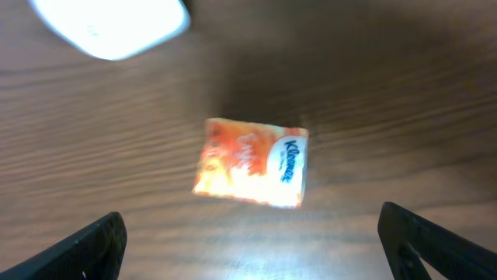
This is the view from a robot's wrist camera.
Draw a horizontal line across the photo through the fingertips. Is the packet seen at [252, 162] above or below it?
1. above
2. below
1
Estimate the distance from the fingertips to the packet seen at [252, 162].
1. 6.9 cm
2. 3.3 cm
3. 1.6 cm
1
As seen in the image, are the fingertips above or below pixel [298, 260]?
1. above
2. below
1
